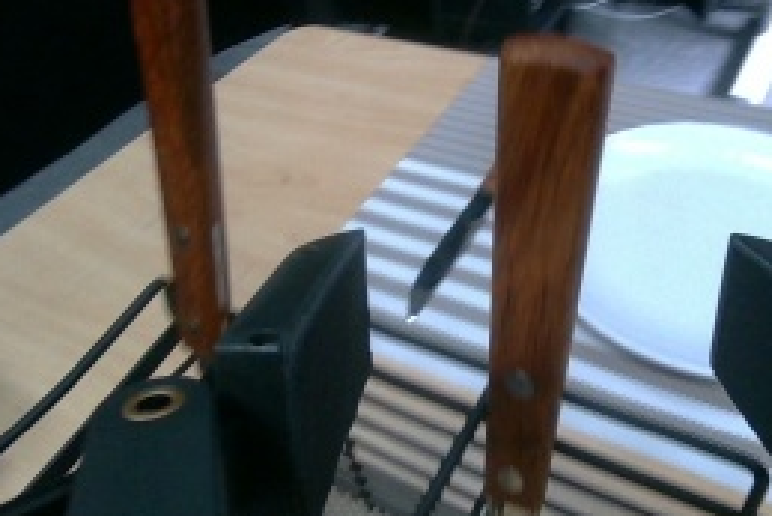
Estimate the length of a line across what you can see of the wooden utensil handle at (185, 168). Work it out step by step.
Real span ≈ 1.4 cm
Edges: (160, 172), (216, 164)
Span in the image = √((216 - 160)² + (172 - 164)²) = 57 px
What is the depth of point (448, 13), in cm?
162.0
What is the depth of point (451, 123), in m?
0.476
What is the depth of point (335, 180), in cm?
43.6
